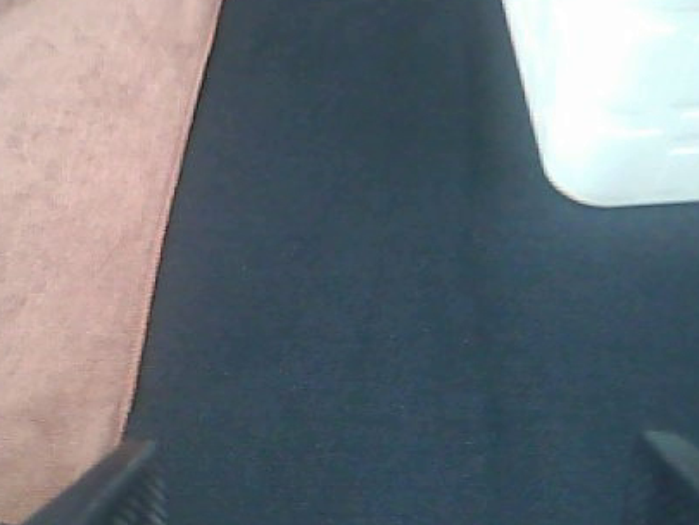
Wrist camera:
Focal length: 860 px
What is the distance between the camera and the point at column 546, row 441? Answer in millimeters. 385 millimeters
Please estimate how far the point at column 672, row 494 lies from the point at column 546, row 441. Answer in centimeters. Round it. 29 centimeters
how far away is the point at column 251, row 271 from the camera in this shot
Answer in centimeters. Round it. 45 centimeters
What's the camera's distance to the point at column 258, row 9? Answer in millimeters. 576 millimeters
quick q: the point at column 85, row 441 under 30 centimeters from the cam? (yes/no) no
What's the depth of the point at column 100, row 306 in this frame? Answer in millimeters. 442 millimeters
